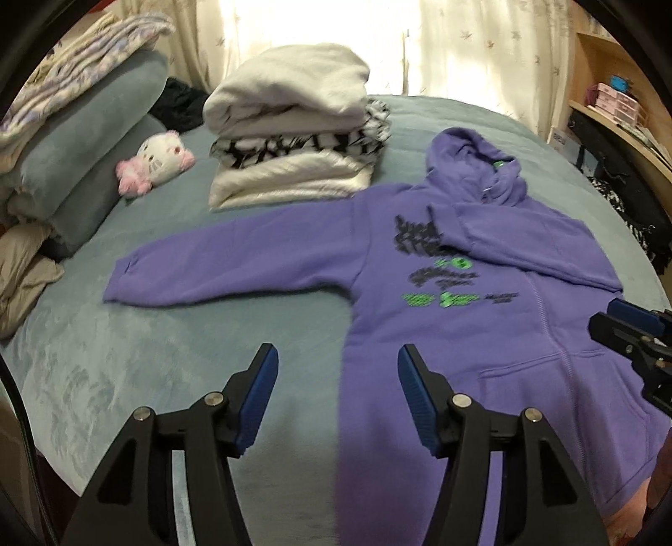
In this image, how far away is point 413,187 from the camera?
40.7 cm

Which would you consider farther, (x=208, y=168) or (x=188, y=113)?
(x=188, y=113)

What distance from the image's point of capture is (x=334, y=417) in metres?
0.194

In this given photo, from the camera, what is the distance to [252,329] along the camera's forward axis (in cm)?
26.0

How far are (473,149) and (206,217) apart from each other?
63.0cm

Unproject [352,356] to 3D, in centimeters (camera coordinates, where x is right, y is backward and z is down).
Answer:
(1.6, -22.8, 6.6)

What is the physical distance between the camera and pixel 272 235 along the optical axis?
14.20 inches

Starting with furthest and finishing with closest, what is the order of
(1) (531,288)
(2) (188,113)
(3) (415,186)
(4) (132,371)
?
(2) (188,113)
(3) (415,186)
(1) (531,288)
(4) (132,371)

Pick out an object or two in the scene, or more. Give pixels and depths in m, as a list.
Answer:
- purple hoodie [483,328]: 0.233 m
- plush toy [155,163]: 0.497 m

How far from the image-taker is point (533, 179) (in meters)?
0.468

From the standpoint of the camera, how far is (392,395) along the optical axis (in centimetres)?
19.8

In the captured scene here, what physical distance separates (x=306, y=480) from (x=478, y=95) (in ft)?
5.093

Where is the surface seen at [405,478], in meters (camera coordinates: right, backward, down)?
(0.053, -0.149, 0.147)

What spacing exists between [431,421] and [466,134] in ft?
2.192

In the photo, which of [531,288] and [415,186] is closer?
[531,288]

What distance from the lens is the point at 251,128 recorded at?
0.354m

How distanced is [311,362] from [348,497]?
0.128 m

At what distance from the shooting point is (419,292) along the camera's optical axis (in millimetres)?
270
